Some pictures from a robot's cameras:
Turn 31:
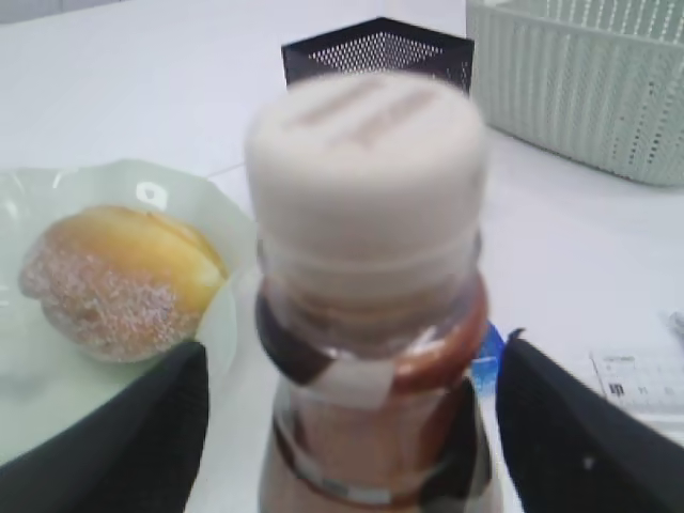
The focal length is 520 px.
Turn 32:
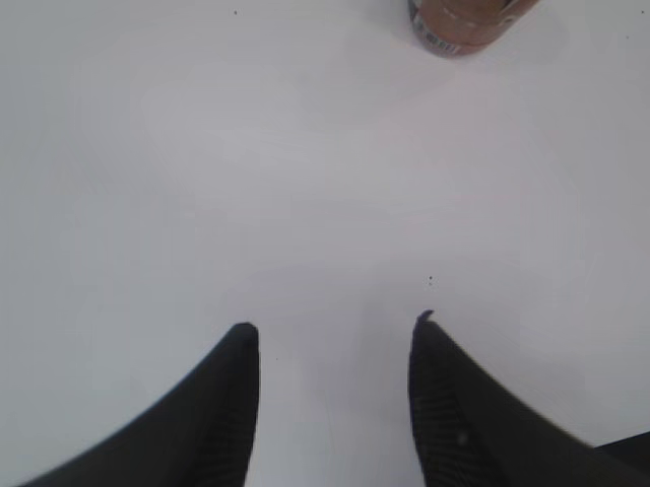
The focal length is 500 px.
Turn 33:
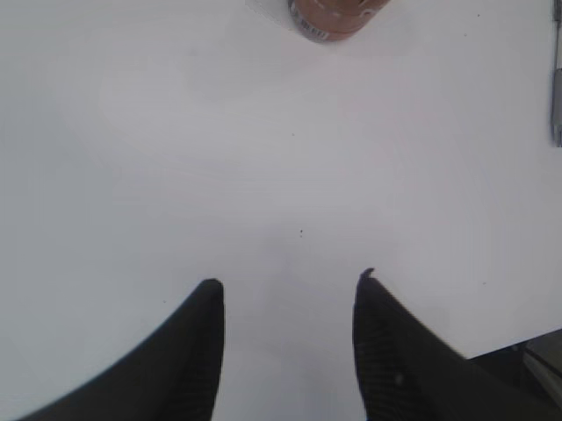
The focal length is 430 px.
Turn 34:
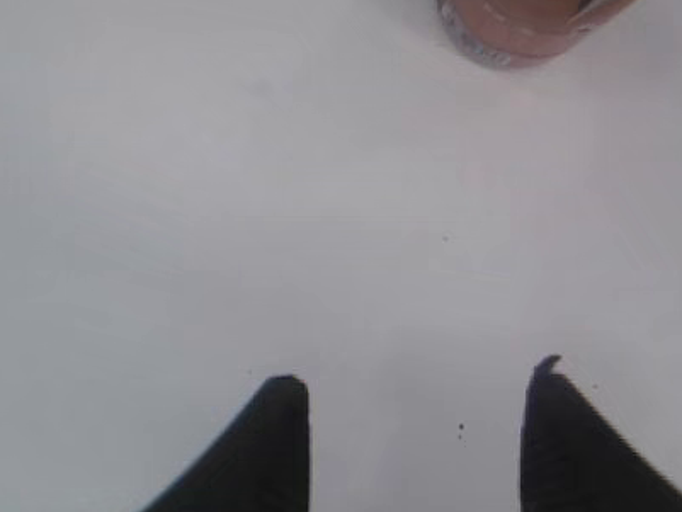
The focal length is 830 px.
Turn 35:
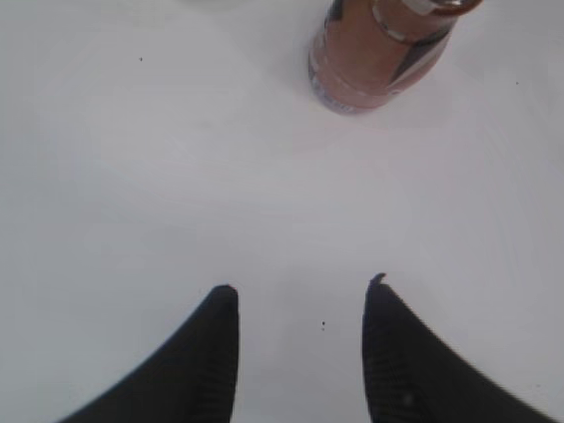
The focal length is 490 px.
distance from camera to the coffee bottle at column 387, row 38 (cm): 19.5
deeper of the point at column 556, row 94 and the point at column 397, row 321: point at column 556, row 94
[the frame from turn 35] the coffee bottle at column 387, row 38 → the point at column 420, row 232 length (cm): 14.5
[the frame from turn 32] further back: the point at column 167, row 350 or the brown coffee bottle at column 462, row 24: point at column 167, row 350
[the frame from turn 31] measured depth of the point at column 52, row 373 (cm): 24.9
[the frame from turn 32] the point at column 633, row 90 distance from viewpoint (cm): 29.0
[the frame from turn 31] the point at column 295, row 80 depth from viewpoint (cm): 26.9
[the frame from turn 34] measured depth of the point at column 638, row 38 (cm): 29.7
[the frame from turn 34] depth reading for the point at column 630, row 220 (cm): 29.9
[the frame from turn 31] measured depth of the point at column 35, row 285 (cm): 21.5
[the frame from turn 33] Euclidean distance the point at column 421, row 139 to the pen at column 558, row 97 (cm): 10.4
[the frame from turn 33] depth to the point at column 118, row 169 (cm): 28.0
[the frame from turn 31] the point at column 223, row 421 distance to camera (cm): 22.5
